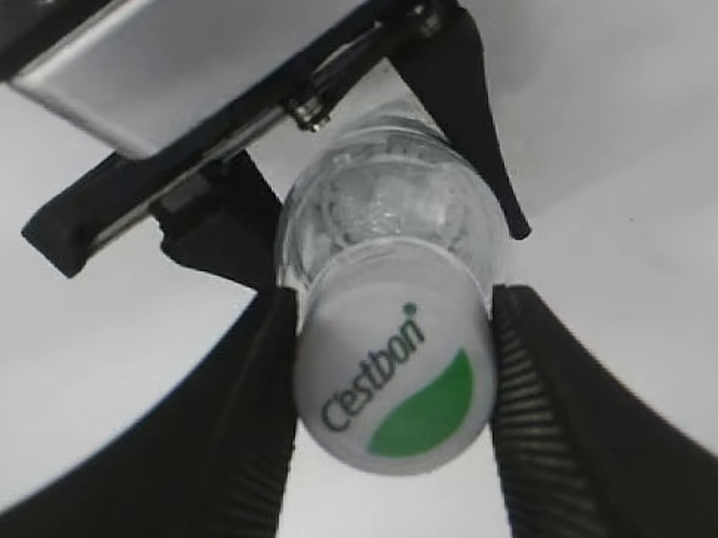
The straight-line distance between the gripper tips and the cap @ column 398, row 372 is 16 millimetres.
